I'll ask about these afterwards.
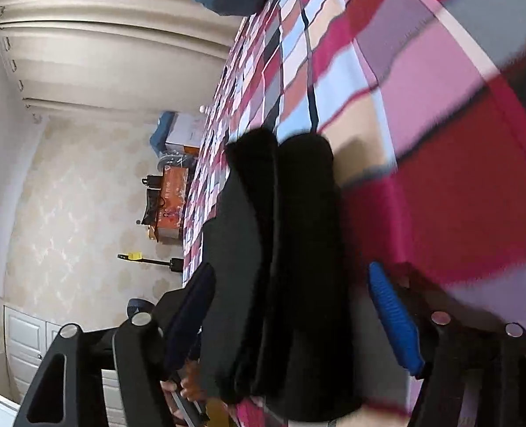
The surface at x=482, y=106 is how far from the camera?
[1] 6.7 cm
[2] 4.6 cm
[1]
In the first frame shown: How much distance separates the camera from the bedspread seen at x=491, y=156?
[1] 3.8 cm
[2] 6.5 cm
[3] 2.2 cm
[2]
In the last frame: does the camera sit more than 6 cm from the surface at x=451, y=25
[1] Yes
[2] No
[1]
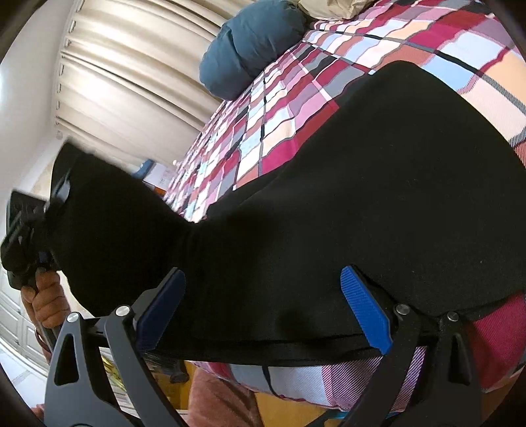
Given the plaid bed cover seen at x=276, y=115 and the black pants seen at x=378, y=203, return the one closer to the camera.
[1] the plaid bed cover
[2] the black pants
[2]
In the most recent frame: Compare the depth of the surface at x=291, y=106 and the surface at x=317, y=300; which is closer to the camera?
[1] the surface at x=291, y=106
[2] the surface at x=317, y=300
[2]
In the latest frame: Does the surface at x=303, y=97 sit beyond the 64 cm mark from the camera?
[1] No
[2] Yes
[1]
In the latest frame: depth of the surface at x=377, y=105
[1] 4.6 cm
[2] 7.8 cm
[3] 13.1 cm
[3]
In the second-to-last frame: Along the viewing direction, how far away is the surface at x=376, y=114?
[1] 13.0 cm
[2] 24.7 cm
[1]
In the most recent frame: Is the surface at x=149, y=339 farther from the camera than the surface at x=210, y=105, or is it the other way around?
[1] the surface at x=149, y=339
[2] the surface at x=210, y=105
[2]
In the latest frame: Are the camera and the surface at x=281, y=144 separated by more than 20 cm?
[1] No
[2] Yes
[2]
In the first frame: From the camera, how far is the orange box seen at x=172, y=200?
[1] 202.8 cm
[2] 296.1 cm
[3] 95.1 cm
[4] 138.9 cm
[1]
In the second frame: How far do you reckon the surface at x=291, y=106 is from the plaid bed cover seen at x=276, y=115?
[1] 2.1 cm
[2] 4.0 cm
[2]
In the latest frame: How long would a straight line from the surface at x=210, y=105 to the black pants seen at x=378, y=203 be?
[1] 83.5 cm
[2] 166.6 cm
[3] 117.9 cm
[2]
